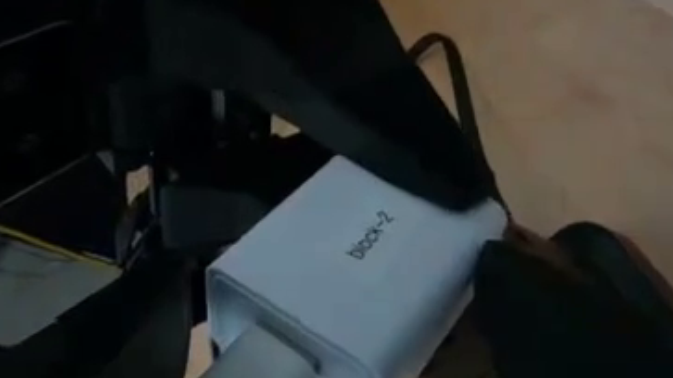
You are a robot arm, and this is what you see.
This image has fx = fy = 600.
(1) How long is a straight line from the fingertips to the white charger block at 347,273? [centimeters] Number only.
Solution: 0.5
